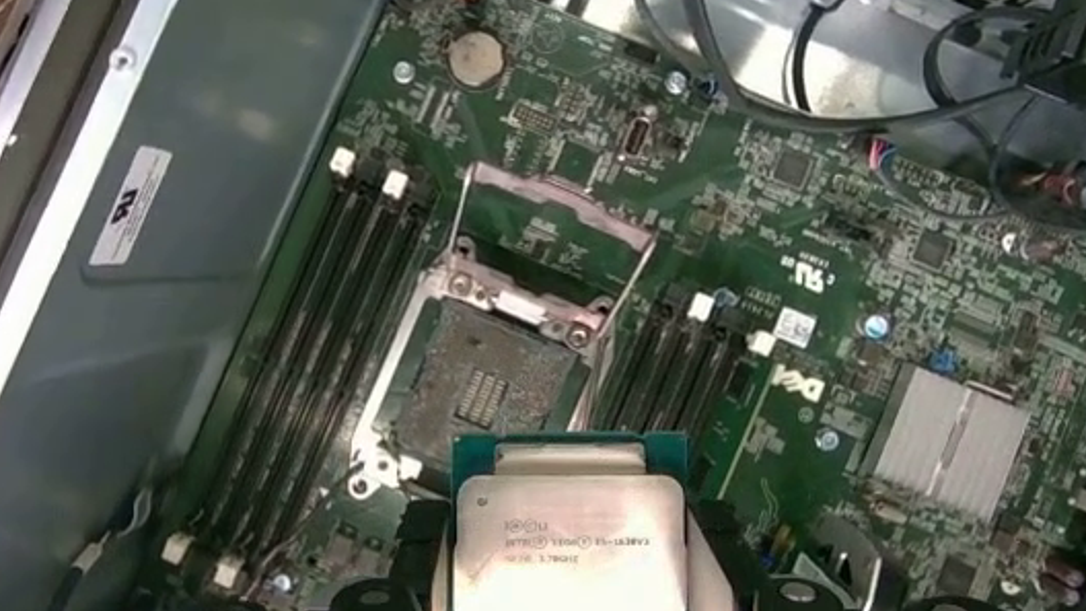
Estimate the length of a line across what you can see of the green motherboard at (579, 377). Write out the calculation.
Actual span ≈ 29.9 cm
Edge pixels: (278, 251), (1042, 571)
Span in the image = √((1042 - 278)² + (571 - 251)²) = 828 px
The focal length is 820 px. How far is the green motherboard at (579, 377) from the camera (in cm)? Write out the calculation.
Distance = focal length × actual span / span in the image = 820 × 29.9 / 828 = 29.6 cm
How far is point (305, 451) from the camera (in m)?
0.297
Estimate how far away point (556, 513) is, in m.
0.150
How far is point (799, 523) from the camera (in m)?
0.291
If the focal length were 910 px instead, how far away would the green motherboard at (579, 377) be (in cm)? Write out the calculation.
Distance = focal length × actual span / span in the image = 910 × 29.9 / 828 = 32.9 cm
